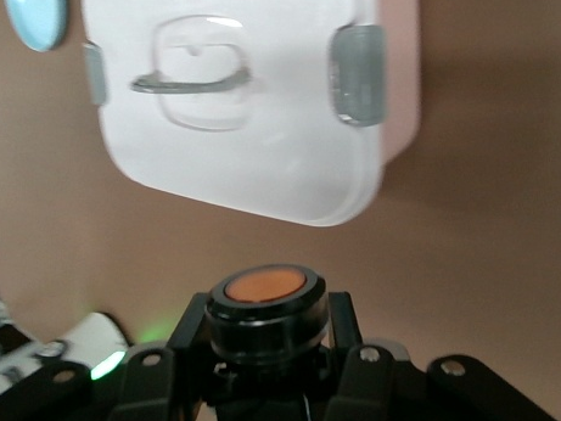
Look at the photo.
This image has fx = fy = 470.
Looking at the switch seen at (267, 307), how wide is it (m)? Answer: 0.034m
